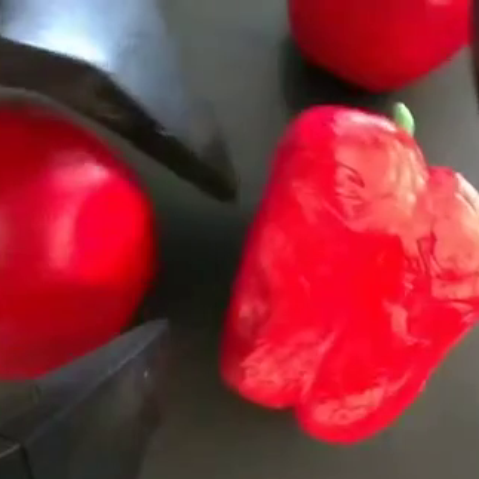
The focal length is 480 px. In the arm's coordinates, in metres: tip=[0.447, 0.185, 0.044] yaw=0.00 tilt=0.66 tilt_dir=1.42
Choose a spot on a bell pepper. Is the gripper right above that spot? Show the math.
Bell pepper: at (353, 267)
Spot straight below the gripper: (357, 350)
Offset right in the image: about -0.004 m
Offset up in the image: about 0.014 m
Image right, in the arm's axes = (cos(yaw), sin(yaw)) = (cos(0.00), sin(0.00)) = (1.000, 0.000)
Image up, in the arm's axes = (-sin(yaw), cos(yaw)) = (0.000, 1.000)
Move = offset right * image right + offset up * image up = -0.004 * (1.000, 0.000) + 0.014 * (0.000, 1.000) = (-0.004, 0.014) m
Target = tip + move = (0.447, 0.185) + (-0.004, 0.014) = (0.443, 0.199) m
Distance to move = sqrt((-0.004)^2 + 0.014^2) = 0.015 m
Lined up (within 0.02 m)? 0.015 < 0.02, so yes
